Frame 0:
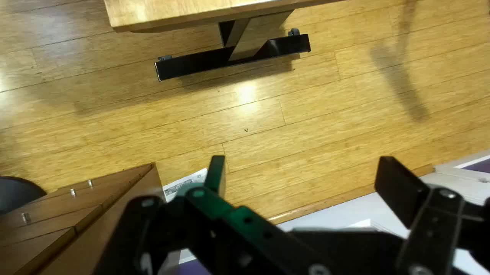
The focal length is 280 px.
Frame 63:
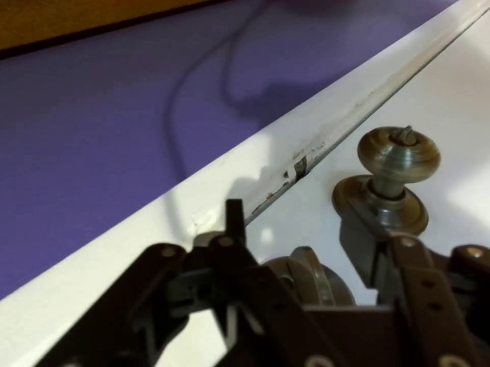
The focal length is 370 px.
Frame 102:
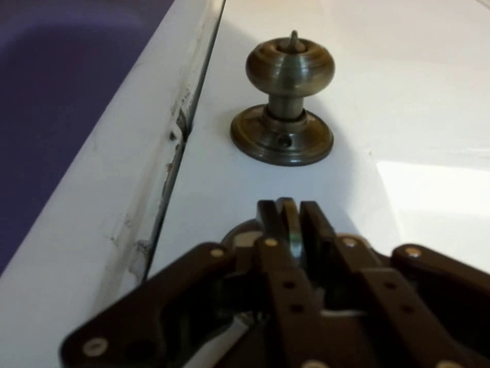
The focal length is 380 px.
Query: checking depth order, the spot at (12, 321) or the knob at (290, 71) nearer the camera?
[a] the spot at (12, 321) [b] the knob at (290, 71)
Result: a
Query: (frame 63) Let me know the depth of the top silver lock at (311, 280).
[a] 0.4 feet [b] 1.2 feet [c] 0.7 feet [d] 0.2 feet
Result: c
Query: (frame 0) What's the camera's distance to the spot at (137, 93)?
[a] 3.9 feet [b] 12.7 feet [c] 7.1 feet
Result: a
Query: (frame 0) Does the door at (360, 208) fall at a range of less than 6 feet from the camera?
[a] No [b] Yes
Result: b
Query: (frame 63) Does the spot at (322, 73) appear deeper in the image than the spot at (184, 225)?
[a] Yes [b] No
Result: a
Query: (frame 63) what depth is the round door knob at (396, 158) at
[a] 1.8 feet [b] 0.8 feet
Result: b
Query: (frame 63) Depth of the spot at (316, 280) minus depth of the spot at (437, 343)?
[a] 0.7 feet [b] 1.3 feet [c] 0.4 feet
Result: c
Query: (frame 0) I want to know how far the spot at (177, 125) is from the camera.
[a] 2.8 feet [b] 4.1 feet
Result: b
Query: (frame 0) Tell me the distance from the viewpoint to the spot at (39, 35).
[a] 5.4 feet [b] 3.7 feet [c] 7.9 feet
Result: b
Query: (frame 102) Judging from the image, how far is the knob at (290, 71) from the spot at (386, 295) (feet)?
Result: 0.5 feet
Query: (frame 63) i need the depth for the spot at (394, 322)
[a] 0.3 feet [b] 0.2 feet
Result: a
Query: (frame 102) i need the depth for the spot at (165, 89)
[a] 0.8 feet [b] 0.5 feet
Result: a
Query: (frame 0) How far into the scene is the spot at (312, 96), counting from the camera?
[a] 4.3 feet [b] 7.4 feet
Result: a
